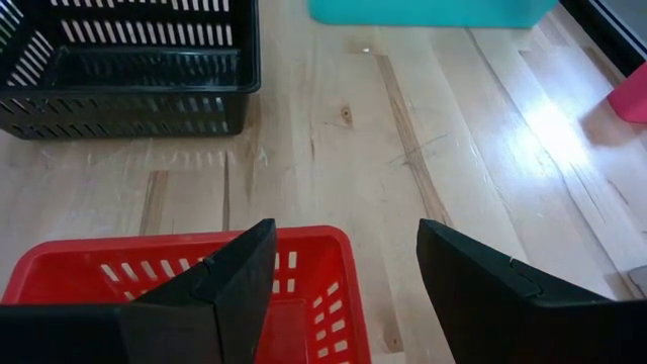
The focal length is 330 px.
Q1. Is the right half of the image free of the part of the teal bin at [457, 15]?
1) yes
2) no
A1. 2

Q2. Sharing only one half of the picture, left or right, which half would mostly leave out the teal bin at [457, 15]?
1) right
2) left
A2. 2

